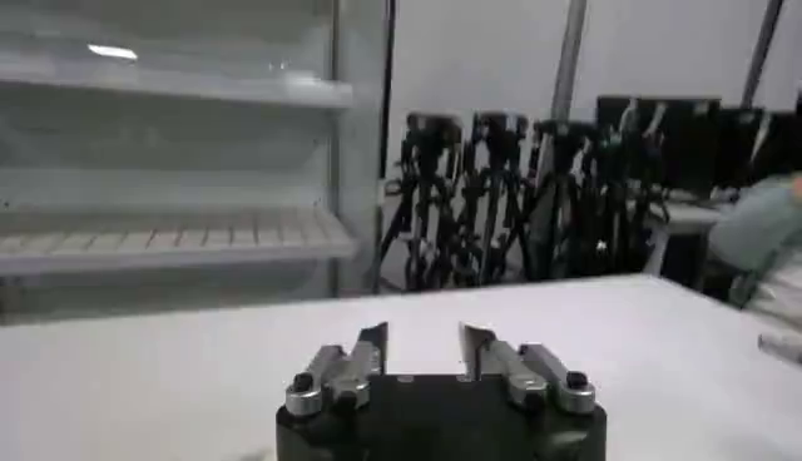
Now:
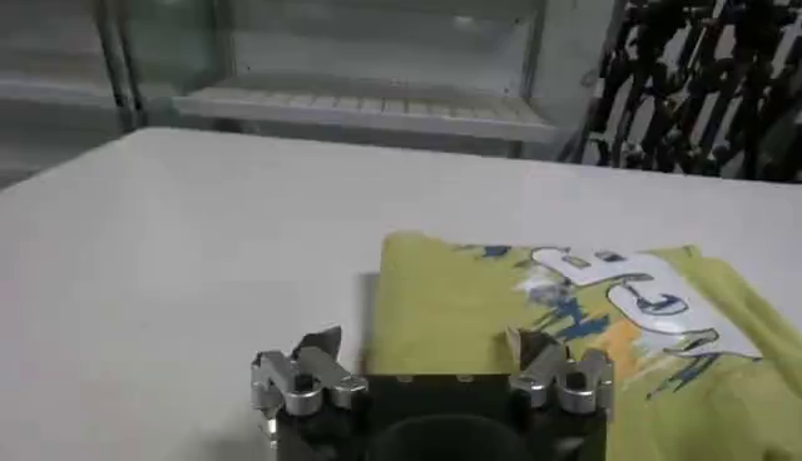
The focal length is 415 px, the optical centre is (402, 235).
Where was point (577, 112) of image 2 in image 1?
[369, 222]
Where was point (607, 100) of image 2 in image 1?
[404, 206]
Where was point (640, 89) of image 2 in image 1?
[427, 197]
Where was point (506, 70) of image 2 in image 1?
[313, 186]
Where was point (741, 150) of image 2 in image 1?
[516, 236]
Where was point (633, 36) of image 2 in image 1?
[414, 154]
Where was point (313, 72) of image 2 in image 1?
[100, 203]
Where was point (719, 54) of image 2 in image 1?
[479, 165]
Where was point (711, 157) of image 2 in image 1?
[494, 243]
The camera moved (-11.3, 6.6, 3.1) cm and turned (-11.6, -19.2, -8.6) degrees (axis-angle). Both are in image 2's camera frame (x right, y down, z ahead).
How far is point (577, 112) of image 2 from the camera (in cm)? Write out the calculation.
In image 1: (369, 222)
Lens distortion: small
With the camera's turn undone = (369, 222) rotated by (11.6, 19.2, 8.6) degrees = (521, 140)
Parallax in x = 521 - 577 = -56 px
Pixels from centre = 521 - 402 = 119 px
Depth = (focal length * move right - pixels from centre * move ahead) / parallax = (415 * (-11.3) - 119 * 3.1) / (-56) = (-4689.5 - 368.9) / (-56) = -5058.4 / (-56) = 90.3 cm
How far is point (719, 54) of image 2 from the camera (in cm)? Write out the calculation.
In image 1: (479, 165)
Lens distortion: small
With the camera's turn undone = (479, 165) rotated by (11.6, 19.2, 8.6) degrees = (668, 84)
Parallax in x = 668 - 719 = -51 px
Pixels from centre = 668 - 402 = 266 px
Depth = (focal length * move right - pixels from centre * move ahead) / parallax = (415 * (-11.3) - 266 * 3.1) / (-51) = (-4689.5 - 824.6) / (-51) = -5514.1 / (-51) = 108.1 cm
